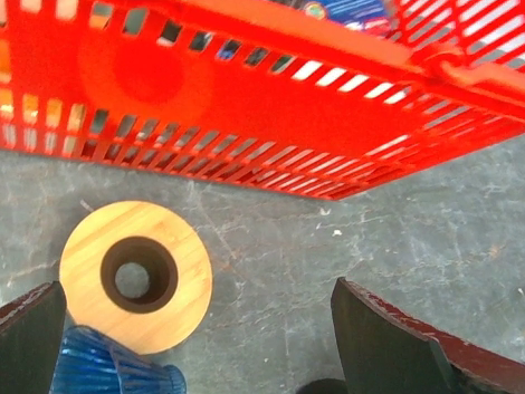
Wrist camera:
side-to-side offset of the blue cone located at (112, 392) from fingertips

2 inches left.

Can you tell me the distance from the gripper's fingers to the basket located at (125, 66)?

About 6 inches.

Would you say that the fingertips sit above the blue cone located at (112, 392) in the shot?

Yes.

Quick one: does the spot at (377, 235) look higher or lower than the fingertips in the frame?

Higher.

